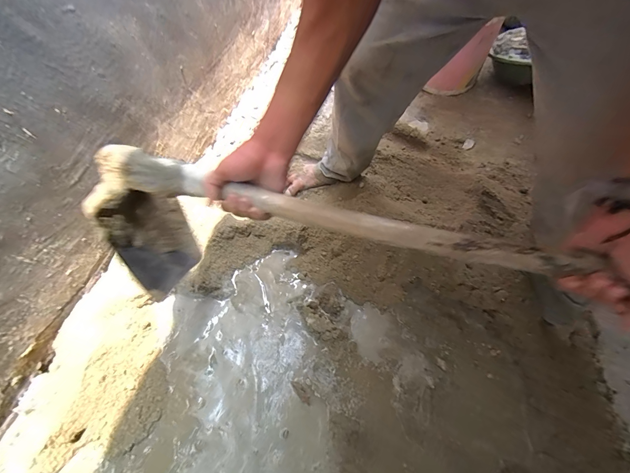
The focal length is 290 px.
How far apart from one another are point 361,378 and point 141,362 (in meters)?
0.492

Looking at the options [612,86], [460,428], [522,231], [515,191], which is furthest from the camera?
[515,191]

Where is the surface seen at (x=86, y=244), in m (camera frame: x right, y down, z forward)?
(-0.569, 0.022, 0.730)

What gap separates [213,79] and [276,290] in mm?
801

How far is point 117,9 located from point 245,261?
2.121 ft

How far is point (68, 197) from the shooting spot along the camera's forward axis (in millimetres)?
660

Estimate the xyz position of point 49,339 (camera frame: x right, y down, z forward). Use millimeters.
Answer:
(-630, 245, 693)

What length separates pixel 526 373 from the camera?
0.632 metres

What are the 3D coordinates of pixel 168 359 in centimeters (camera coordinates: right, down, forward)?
(-33.9, 28.4, 67.8)

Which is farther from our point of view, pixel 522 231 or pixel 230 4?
pixel 230 4

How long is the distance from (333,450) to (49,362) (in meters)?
0.696

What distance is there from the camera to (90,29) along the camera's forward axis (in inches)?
24.43

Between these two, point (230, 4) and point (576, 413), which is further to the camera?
point (230, 4)

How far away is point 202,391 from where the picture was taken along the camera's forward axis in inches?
25.69

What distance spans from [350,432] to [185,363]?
0.393 metres

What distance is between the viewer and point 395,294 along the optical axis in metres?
0.723

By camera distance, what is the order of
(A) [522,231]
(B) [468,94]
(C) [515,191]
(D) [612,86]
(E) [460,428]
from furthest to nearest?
(B) [468,94]
(C) [515,191]
(A) [522,231]
(E) [460,428]
(D) [612,86]

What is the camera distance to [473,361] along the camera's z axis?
65.4 cm

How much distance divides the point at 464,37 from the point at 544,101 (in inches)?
7.52

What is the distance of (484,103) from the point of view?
3.972ft

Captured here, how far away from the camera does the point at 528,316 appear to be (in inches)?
25.86

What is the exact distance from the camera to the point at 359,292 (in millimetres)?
732

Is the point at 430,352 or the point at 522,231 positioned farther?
the point at 522,231
